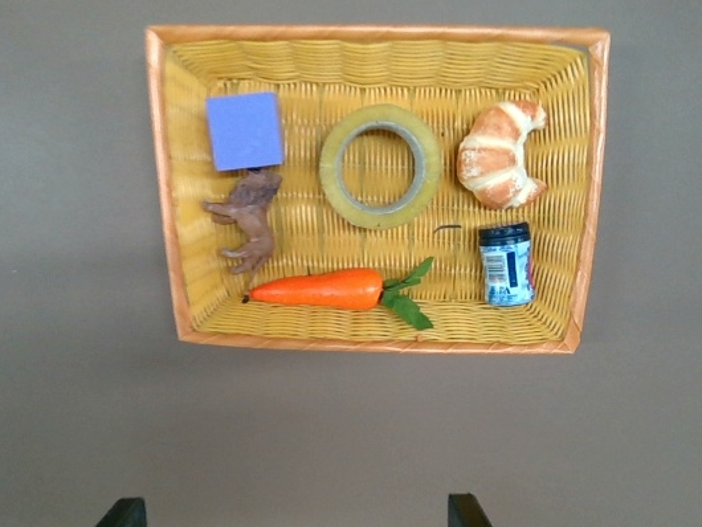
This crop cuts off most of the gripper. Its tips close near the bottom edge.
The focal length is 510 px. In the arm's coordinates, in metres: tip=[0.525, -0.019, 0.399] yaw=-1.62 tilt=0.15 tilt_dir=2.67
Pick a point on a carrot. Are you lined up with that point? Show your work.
Carrot: pixel (358, 289)
Where the gripper would land: (340, 285)
Error right in the picture ≈ 0.018 m
Error up in the picture ≈ -0.003 m
Picture right, in the arm's axes = (cos(yaw), sin(yaw)) = (cos(-1.62), sin(-1.62)) = (-0.049, -0.999)
Picture up, in the arm's axes = (-sin(yaw), cos(yaw)) = (0.999, -0.049)
Move = error right × picture right + error up × picture up = 0.018 × (-0.049, -0.999) + (-0.003) × (0.999, -0.049) = (-0.004, -0.018) m
Target = tip + move = (0.525, -0.019) + (-0.004, -0.018) = (0.521, -0.037) m
Length of the move = √((-0.004)² + (-0.018)²) = 0.018 m
Lined up (within 0.02 m)? 0.018 < 0.02, so yes
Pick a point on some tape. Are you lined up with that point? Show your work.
Tape: pixel (396, 119)
Where the gripper would land: (340, 285)
Error right in the picture ≈ 0.051 m
Error up in the picture ≈ 0.155 m
Picture right, in the arm's axes = (cos(yaw), sin(yaw)) = (cos(-1.62), sin(-1.62)) = (-0.049, -0.999)
Picture up, in the arm's axes = (-sin(yaw), cos(yaw)) = (0.999, -0.049)
Move = error right × picture right + error up × picture up = 0.051 × (-0.049, -0.999) + 0.155 × (0.999, -0.049) = (0.152, -0.059) m
Target = tip + move = (0.525, -0.019) + (0.152, -0.059) = (0.677, -0.078) m
Length of the move = √(0.152² + (-0.059)²) = 0.163 m
Lined up (within 0.02 m)? 0.163 ≥ 0.02, so no
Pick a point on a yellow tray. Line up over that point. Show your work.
Yellow tray: pixel (443, 73)
Where the gripper would land: (340, 285)
Error right in the picture ≈ 0.095 m
Error up in the picture ≈ 0.198 m
Picture right, in the arm's axes = (cos(yaw), sin(yaw)) = (cos(-1.62), sin(-1.62)) = (-0.049, -0.999)
Picture up, in the arm's axes = (-sin(yaw), cos(yaw)) = (0.999, -0.049)
Move = error right × picture right + error up × picture up = 0.095 × (-0.049, -0.999) + 0.198 × (0.999, -0.049) = (0.193, -0.105) m
Target = tip + move = (0.525, -0.019) + (0.193, -0.105) = (0.718, -0.124) m
Length of the move = √(0.193² + (-0.105)²) = 0.220 m
Lined up before the move (within 0.02 m)? 0.220 ≥ 0.02, so no
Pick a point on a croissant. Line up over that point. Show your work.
Croissant: pixel (490, 163)
Where the gripper would land: (340, 285)
Error right in the picture ≈ 0.138 m
Error up in the picture ≈ 0.117 m
Picture right, in the arm's axes = (cos(yaw), sin(yaw)) = (cos(-1.62), sin(-1.62)) = (-0.049, -0.999)
Picture up, in the arm's axes = (-sin(yaw), cos(yaw)) = (0.999, -0.049)
Move = error right × picture right + error up × picture up = 0.138 × (-0.049, -0.999) + 0.117 × (0.999, -0.049) = (0.110, -0.144) m
Target = tip + move = (0.525, -0.019) + (0.110, -0.144) = (0.635, -0.163) m
Length of the move = √(0.110² + (-0.144)²) = 0.181 m
Lined up before the move (within 0.02 m)? 0.181 ≥ 0.02, so no
